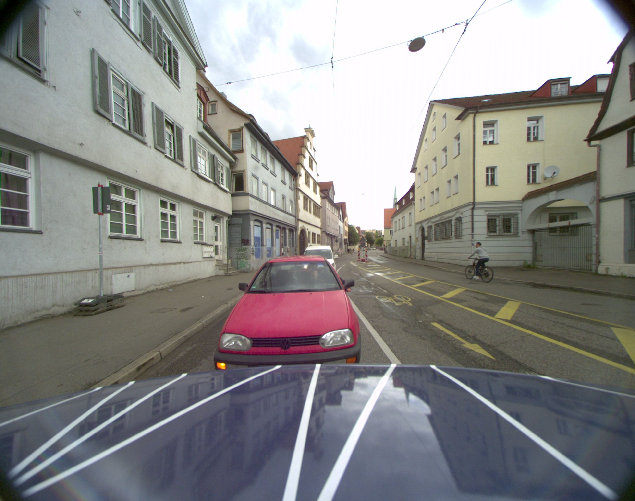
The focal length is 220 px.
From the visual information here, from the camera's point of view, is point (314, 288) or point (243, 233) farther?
point (243, 233)

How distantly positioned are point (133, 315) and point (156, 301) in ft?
4.61

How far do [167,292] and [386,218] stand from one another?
198 feet

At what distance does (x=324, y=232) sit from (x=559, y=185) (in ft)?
91.8

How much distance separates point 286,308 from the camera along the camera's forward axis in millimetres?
2941

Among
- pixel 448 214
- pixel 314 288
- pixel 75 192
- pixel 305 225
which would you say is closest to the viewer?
pixel 314 288

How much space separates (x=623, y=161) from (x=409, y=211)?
2096cm

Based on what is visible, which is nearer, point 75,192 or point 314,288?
point 314,288

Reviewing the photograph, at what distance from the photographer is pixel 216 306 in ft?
20.6

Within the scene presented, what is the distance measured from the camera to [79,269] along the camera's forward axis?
17.6 feet

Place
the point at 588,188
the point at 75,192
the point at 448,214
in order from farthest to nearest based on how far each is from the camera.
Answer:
the point at 448,214 > the point at 588,188 > the point at 75,192

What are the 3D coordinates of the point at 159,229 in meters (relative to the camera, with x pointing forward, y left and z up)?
(8.30, 5.92, 0.88)

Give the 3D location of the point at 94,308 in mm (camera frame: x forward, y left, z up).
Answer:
(4941, 4963, -1239)

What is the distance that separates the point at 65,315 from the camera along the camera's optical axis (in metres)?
4.97

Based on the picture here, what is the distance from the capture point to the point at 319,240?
34.1 m

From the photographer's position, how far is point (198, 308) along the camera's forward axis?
6.17m

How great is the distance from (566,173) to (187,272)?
23.1 meters

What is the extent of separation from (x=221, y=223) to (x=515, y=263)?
19.4 m

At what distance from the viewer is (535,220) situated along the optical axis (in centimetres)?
1464

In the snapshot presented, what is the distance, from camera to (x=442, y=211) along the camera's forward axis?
64.8 feet

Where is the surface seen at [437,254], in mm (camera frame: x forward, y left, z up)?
(21084, -11261, -164)

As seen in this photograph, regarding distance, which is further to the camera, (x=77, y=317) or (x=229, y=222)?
(x=229, y=222)

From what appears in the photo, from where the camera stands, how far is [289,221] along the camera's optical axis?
21846mm
